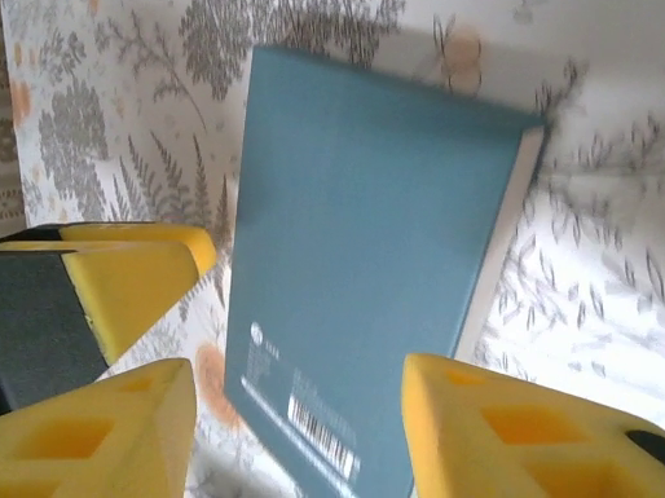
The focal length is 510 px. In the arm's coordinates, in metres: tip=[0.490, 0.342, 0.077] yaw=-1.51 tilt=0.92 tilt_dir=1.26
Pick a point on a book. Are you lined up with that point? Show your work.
Book: pixel (366, 267)
Spot straight below the gripper: (442, 314)
Error right in the picture ≈ -0.024 m
Error up in the picture ≈ 0.007 m
Picture right, in the arm's axes = (cos(yaw), sin(yaw)) = (cos(-1.51), sin(-1.51)) = (0.061, -0.998)
Picture up, in the arm's axes = (-sin(yaw), cos(yaw)) = (0.998, 0.061)
Move = error right × picture right + error up × picture up = -0.024 × (0.061, -0.998) + 0.007 × (0.998, 0.061) = (0.006, 0.024) m
Goal = tip + move = (0.490, 0.342) + (0.006, 0.024) = (0.496, 0.366) m
Length of the move = √(0.006² + 0.024²) = 0.025 m
Lined up (within 0.02 m)? 0.025 ≥ 0.02, so no
